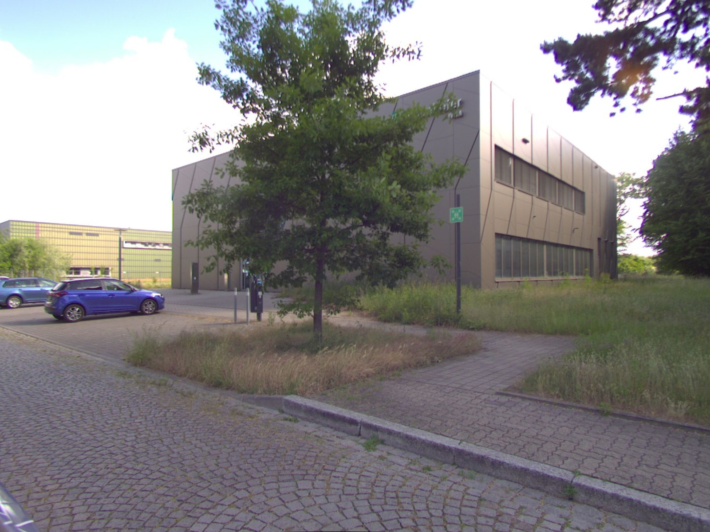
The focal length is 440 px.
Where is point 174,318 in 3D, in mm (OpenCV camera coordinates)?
(-6584, 1847, 15961)

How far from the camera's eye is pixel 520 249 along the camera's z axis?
56.7 metres

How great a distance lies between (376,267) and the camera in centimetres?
812

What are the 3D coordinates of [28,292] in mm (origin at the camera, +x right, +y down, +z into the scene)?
(-16388, 1311, 21652)

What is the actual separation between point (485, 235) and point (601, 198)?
907 inches

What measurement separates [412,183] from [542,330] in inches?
206

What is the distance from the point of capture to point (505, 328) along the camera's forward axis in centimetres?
1111

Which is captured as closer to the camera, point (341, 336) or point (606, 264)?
point (341, 336)

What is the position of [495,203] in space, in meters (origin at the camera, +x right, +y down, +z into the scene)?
(6.52, -2.84, 20.80)

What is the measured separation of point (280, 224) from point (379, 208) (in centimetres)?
350

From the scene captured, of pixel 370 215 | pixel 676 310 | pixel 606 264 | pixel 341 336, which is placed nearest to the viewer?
pixel 370 215

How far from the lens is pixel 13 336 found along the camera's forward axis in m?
11.9

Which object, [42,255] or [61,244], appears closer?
[42,255]

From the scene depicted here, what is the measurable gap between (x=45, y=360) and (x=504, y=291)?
14911 millimetres

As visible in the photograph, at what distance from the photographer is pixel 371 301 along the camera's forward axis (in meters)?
15.9

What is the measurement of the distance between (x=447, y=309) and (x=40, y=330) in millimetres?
12449

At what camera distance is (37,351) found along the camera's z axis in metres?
9.17

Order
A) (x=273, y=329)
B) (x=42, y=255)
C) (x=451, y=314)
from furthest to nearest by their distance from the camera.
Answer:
(x=42, y=255)
(x=451, y=314)
(x=273, y=329)

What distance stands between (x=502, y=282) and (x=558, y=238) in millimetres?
9258

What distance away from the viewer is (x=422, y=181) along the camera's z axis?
24.2 feet

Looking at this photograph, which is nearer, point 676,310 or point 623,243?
point 676,310

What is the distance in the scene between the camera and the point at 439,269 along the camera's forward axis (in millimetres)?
9044

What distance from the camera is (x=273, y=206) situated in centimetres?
831
